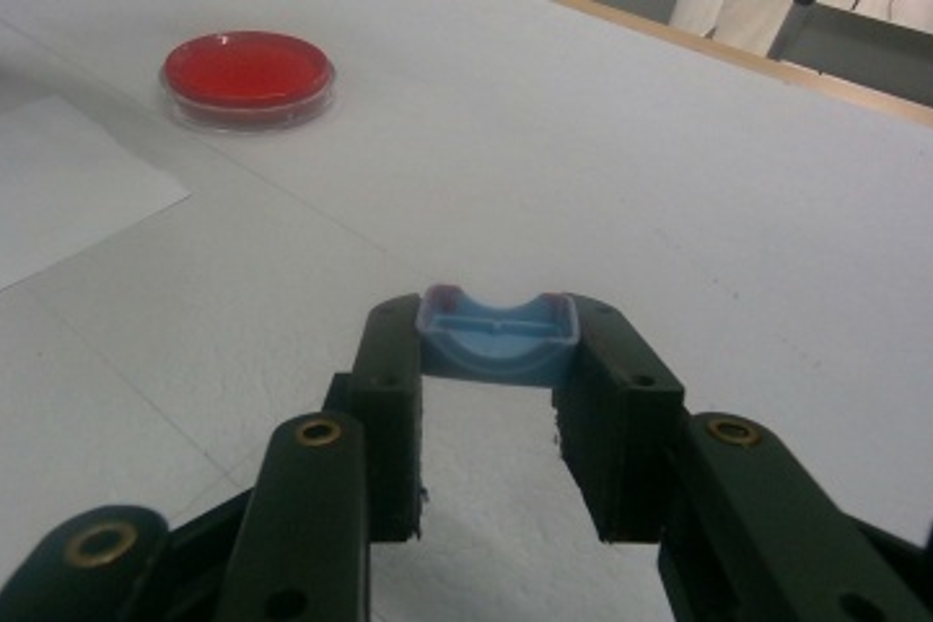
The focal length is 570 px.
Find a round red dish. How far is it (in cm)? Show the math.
Location: (244, 79)
Opposite edges: (164, 79), (333, 79)
Span in pixels = 333 − 164 = 169 px
Actual span ≈ 7.4 cm
Depth = focal length × actual span / span in pixels = 570 × 7.4 / 169 = 25.0 cm
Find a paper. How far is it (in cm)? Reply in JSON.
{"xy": [19, 187], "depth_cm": 21.1}
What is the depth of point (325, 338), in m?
0.17
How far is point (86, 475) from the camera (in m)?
0.14
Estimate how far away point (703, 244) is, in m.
0.23
